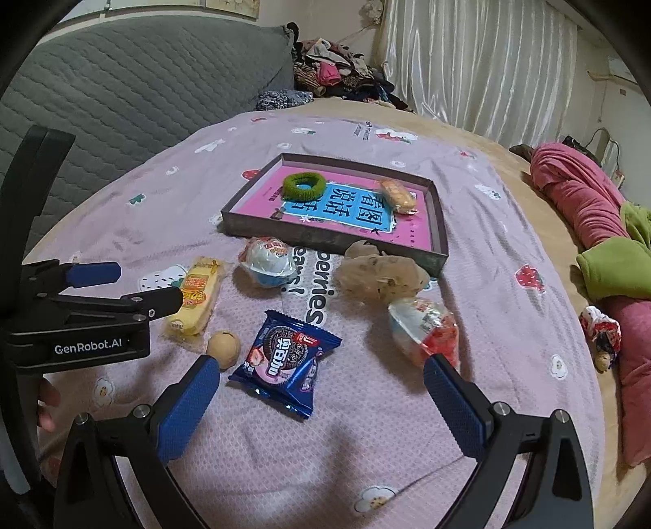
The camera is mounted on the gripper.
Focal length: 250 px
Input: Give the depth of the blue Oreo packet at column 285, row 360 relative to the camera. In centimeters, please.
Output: It's about 17.9cm away.
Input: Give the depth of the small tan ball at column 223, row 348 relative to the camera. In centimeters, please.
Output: It's about 18.9cm away.
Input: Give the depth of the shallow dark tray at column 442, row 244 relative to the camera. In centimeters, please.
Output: It's about 30.6cm away.
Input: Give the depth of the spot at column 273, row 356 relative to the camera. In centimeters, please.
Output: It's about 18.2cm away.
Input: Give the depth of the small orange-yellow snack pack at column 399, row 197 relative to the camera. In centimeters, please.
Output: It's about 35.9cm away.
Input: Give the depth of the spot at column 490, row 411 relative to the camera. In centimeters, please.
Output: It's about 6.5cm away.
